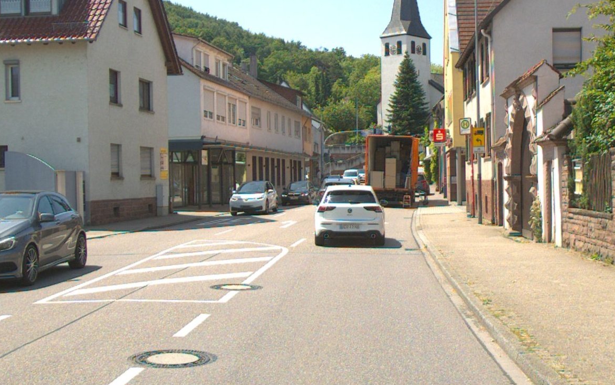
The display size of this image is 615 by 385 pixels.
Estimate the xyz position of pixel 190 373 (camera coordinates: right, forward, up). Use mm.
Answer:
(-960, 7081, -1415)

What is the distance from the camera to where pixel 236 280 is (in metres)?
13.7

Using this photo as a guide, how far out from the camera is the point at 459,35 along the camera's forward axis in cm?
4811

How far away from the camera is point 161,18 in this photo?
4014 cm

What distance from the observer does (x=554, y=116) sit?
64.7 ft

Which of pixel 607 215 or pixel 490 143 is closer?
pixel 607 215

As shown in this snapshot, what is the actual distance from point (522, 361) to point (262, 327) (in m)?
2.92

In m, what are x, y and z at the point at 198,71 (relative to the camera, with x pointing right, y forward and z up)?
(-6.30, 49.69, 6.71)

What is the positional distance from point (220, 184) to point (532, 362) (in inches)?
1879

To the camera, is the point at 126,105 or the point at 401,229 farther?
the point at 126,105

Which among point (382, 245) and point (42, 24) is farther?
point (42, 24)

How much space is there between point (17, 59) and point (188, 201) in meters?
17.9

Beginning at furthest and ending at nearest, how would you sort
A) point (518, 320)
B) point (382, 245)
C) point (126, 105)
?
point (126, 105), point (382, 245), point (518, 320)

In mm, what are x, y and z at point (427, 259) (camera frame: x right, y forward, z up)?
(2475, 17466, -1308)

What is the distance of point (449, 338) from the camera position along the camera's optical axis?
8568mm

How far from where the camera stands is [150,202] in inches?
1546

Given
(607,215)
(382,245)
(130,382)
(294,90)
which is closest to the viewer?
(130,382)

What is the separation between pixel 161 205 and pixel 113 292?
28.2 m

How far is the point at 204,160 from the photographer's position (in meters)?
48.1

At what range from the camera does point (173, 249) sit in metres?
19.9

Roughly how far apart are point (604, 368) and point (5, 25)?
31.6 meters

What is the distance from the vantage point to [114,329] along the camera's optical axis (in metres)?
9.26

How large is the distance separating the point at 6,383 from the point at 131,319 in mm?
3167
